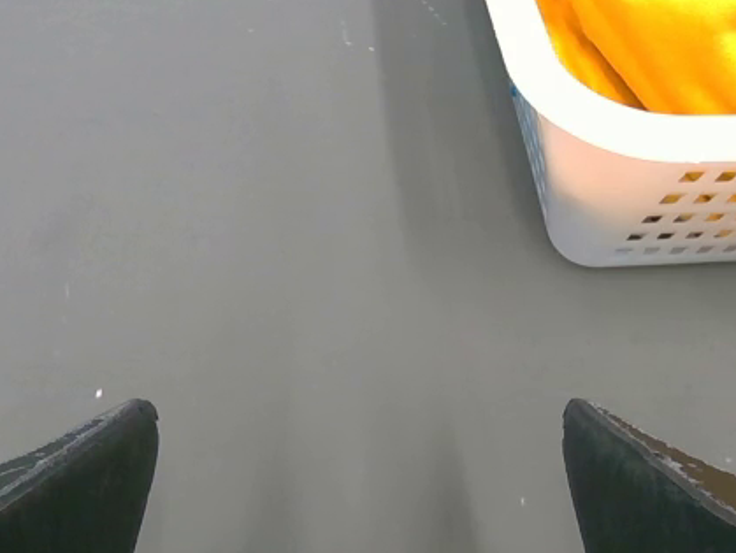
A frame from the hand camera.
The point at (183, 114) has a depth from the camera of 323 mm.
Of the pair the point at (394, 95) and the point at (55, 476), the one farther out is the point at (394, 95).
Taking depth into account, the point at (9, 20) and the point at (656, 459) are 381 mm apart.
The camera depth at the point at (250, 211) is 289 mm.
Between the point at (656, 459) and the point at (14, 72), the one that lies farther from the camera is the point at (14, 72).
In this image, the depth of the point at (9, 20) is roughly 363 mm.
The point at (183, 114) and the point at (14, 72) sit about 90 mm from each other.
